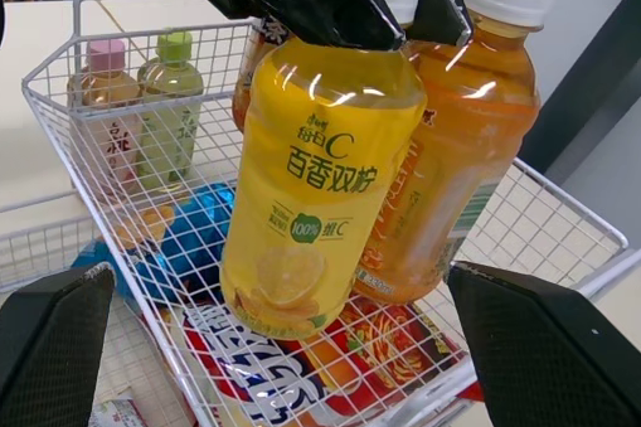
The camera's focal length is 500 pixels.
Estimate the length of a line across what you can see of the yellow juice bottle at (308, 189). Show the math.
Actual size ~ 5.5 cm
Edge pixels: (239, 176), (380, 203)
Size in pixels = sqrt((380 - 239)**2 + (203 - 176)**2) = 144 px
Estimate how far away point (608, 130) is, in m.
0.744
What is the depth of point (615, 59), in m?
0.683
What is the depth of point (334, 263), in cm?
20.6
